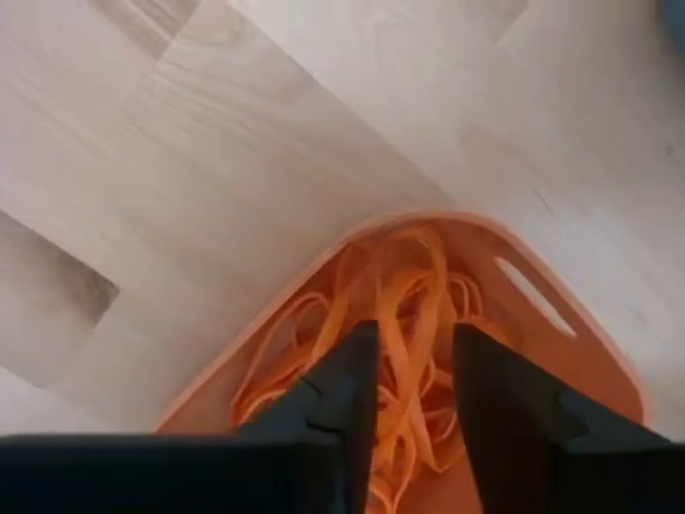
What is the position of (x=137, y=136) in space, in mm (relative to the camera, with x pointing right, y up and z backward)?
(-63, 38, -148)

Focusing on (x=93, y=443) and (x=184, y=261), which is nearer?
(x=93, y=443)

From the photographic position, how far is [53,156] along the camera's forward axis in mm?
148

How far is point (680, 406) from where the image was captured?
7.23 inches

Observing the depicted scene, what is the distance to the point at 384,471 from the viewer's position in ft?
0.484

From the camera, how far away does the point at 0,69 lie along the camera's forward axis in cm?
14.2

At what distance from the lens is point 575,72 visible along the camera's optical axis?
0.150m

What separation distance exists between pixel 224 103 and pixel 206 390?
0.097 metres

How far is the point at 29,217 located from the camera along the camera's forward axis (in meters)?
0.152

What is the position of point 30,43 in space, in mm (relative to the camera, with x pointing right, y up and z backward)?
(-90, 62, -140)

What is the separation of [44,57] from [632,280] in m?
0.212

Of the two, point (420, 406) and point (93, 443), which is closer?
point (93, 443)

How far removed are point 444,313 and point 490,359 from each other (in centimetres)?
6.8

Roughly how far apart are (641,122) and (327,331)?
0.433 ft

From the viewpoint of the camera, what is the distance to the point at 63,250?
0.155 meters

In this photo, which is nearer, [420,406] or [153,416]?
[420,406]

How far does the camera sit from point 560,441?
0.186 ft

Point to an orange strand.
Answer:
[413, 374]

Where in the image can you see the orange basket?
(545, 307)
